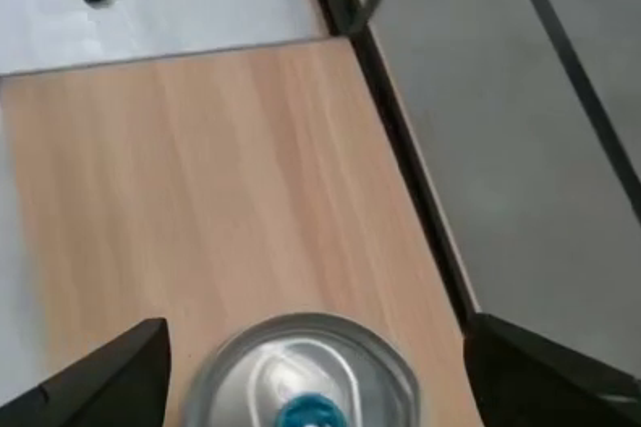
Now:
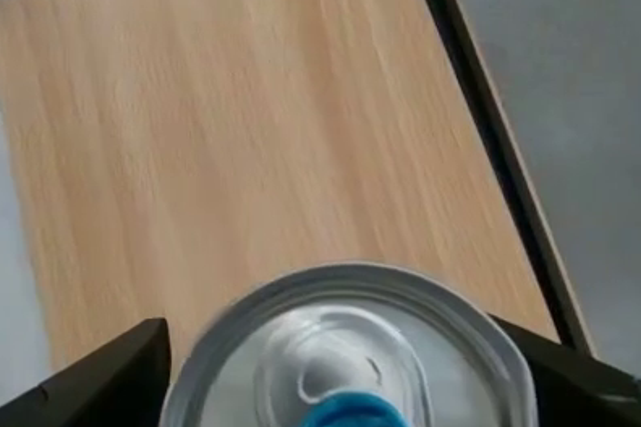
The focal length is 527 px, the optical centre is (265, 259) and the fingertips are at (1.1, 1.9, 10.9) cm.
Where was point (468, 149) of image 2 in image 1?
[405, 220]
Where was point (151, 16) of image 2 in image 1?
[149, 105]
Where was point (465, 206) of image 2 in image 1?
[402, 266]
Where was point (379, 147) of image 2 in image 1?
[335, 218]
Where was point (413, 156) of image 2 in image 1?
[362, 225]
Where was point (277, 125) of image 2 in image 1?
[252, 199]
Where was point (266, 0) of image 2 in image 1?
[244, 96]
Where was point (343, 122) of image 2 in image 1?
[306, 197]
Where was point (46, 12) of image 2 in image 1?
[60, 96]
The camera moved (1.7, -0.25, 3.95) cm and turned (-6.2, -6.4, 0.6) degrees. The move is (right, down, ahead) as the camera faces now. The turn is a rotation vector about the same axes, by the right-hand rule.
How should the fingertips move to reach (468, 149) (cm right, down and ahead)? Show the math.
Same point in image 1: (405, 220)
Lens distortion: small
Without the rotation = (405, 220) rotated by (6.2, 6.4, -0.6) degrees = (472, 157)
Shift in y = 157 - 149 = 8 px, too small to triangulate
Depth ≈ 22.7 cm
Right of the camera = (x - centre x) · depth / focal length = (468 - 265) · 22.7 / 527 = 8.7 cm
Down from the camera = (y - centre y) · depth / focal length = (149 - 259) · 22.7 / 527 = -4.7 cm
From the fingertips = (right, down, depth) - fingertips = (8.7, -4.7, 22.7) - (1.1, 1.9, 10.9) = (7.6, -6.6, 11.8) cm
Between the fingers? no
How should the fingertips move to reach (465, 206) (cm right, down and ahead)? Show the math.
Same point in image 1: (402, 266)
Lens distortion: small
Without the rotation = (402, 266) rotated by (6.2, 6.4, -0.6) degrees = (468, 206)
Shift in x = 468 - 465 = 3 px, too small to triangulate
Depth ≈ 22.1 cm
Right of the camera = (x - centre x) · depth / focal length = (465 - 265) · 22.1 / 527 = 8.4 cm
Down from the camera = (y - centre y) · depth / focal length = (206 - 259) · 22.1 / 527 = -2.2 cm
From the fingertips = (right, down, depth) - fingertips = (8.4, -2.2, 22.1) - (1.1, 1.9, 10.9) = (7.3, -4.1, 11.2) cm
Between the fingers? no
